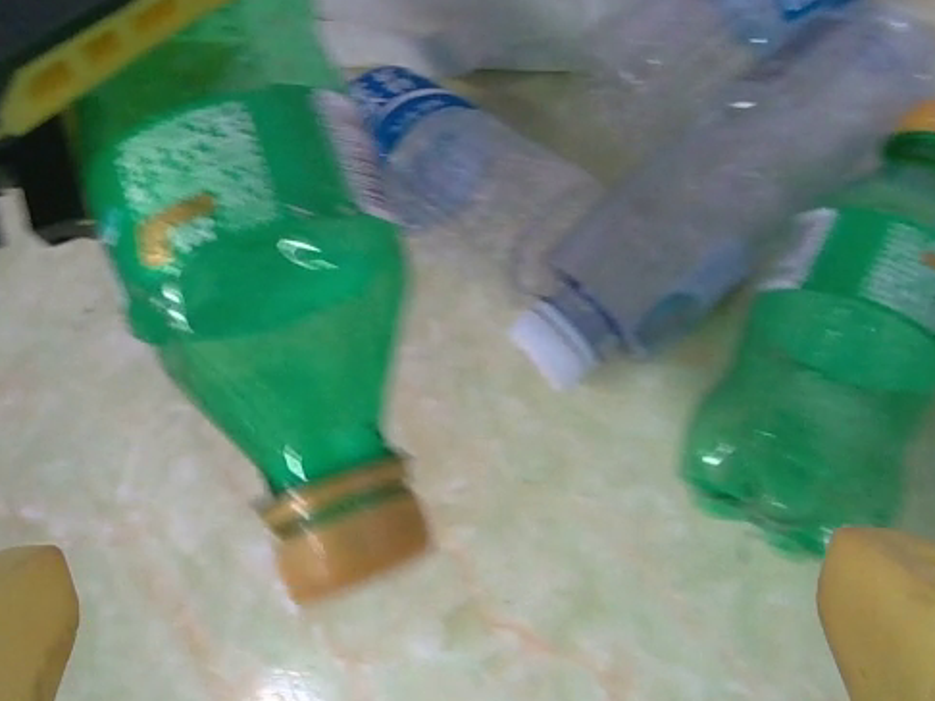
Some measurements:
the orange cap length	3 centimetres
camera depth of the orange cap	14 centimetres
estimated width of the orange cap	2 centimetres
